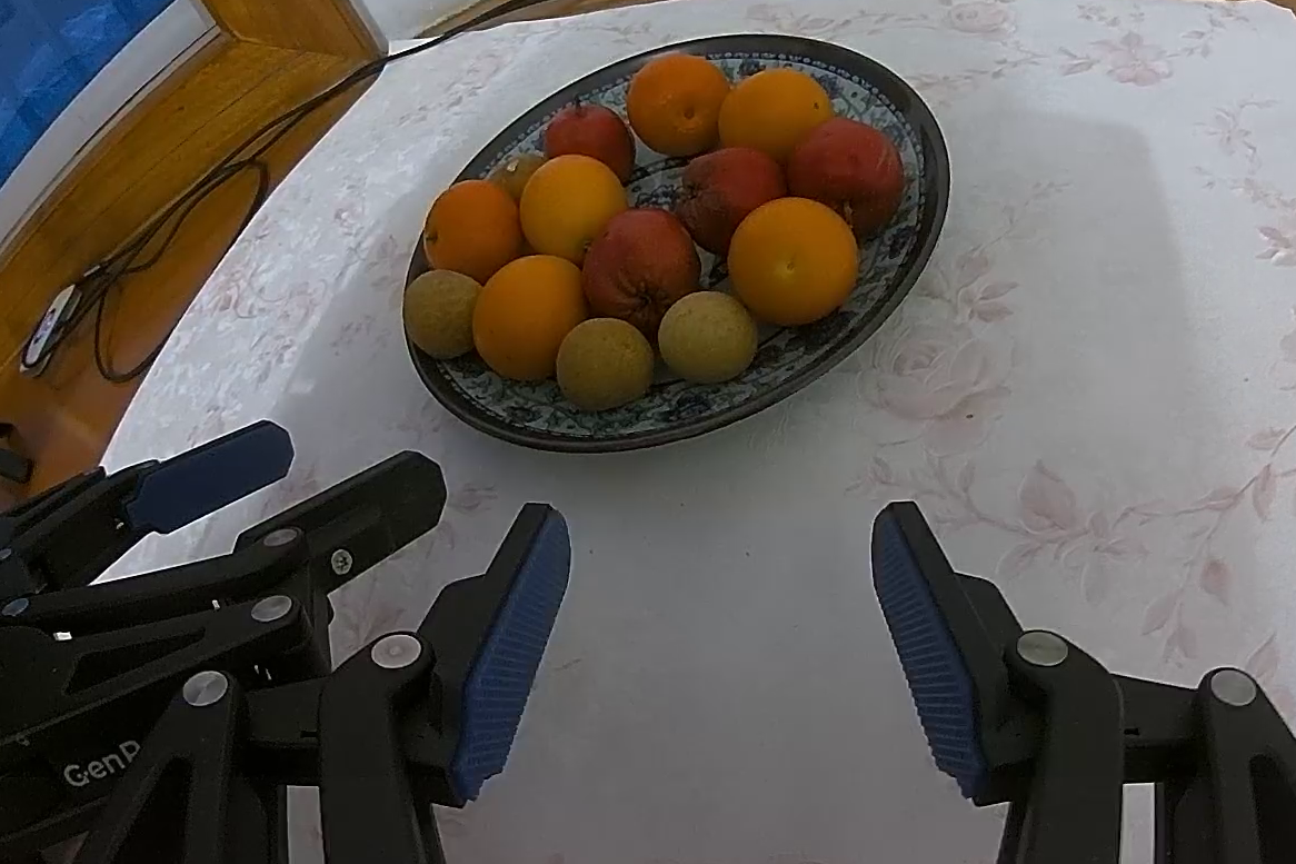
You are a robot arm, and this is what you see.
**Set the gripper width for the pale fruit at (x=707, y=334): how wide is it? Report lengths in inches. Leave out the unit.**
0.9

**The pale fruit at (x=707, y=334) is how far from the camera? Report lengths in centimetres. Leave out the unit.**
15.9

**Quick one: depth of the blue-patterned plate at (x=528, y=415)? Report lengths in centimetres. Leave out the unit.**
17.3

